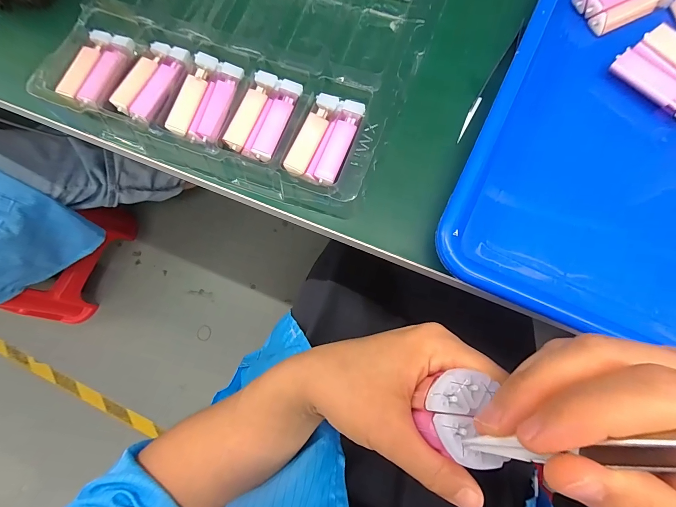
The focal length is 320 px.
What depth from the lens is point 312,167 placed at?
0.806 ft

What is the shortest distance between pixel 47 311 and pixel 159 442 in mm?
1086

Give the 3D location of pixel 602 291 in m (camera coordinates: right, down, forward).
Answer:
(0.182, 0.026, 0.223)

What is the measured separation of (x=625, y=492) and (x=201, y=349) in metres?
1.08

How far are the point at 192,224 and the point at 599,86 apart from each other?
1063 mm

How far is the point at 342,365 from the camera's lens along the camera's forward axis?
0.564 ft

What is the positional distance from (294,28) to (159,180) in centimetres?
63.7

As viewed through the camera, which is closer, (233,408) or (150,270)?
(233,408)

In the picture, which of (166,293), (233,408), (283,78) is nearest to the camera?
(233,408)

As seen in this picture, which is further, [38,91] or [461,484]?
[38,91]

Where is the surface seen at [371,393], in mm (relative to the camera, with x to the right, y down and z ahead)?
(16, 69, 160)

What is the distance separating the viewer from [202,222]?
1054mm

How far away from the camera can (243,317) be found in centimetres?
103.0

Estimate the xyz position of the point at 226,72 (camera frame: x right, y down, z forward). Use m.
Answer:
(-0.092, -0.150, 0.270)

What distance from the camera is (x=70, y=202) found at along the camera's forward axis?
71.9cm

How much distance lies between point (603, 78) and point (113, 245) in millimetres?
1259

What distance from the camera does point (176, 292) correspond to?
3.389 ft

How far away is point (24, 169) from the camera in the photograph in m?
0.64

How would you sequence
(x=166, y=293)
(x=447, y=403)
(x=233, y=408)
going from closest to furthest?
(x=447, y=403), (x=233, y=408), (x=166, y=293)

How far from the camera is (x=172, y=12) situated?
302 millimetres

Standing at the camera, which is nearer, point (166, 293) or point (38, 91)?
point (38, 91)

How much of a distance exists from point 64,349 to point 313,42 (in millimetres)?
1223

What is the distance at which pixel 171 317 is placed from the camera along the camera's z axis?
3.359 ft
